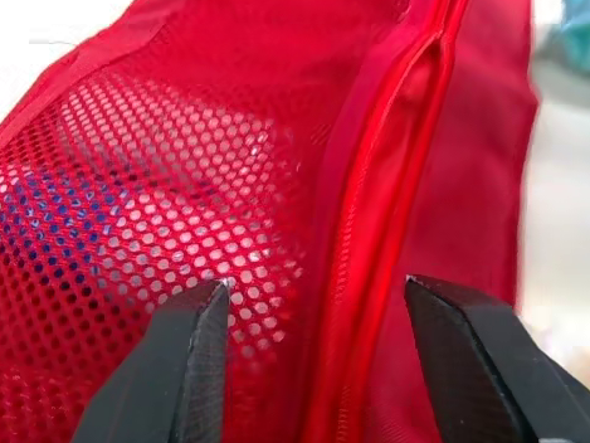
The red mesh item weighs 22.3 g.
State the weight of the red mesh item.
22.3 g
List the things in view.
A red mesh fabric item with a zip, two dark gripper fingers, a pale surface and a blurry teal thing in the corner.
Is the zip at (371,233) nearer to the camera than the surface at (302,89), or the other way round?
The zip at (371,233).
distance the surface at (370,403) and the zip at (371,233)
1.7in.
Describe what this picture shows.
A close-up of a red fabric item with a mesh panel and a zip, with two dark gripper fingers reaching in from the bottom edge and a pale surface behind.
